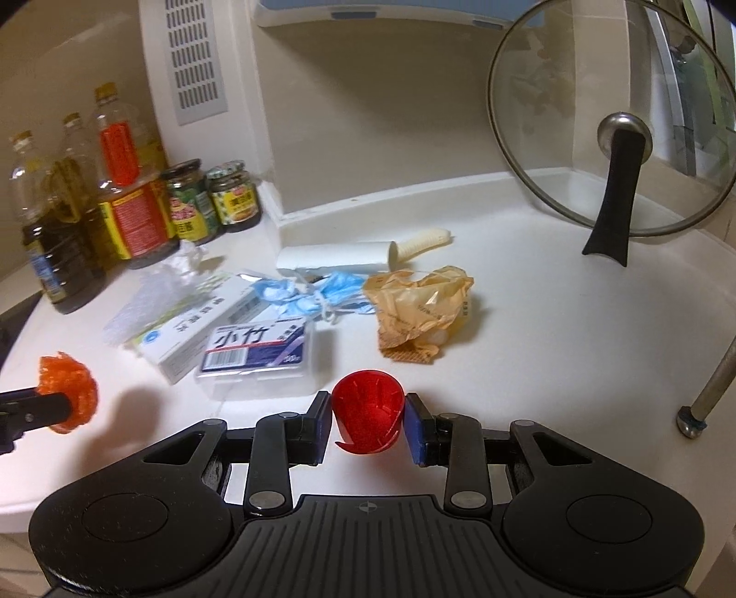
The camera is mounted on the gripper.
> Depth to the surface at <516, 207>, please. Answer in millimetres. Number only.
444
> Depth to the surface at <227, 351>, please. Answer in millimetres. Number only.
229
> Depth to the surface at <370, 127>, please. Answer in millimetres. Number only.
327
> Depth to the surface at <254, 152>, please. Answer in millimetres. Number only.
492
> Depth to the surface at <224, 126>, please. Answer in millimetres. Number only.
450
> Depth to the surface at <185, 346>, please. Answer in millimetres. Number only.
255
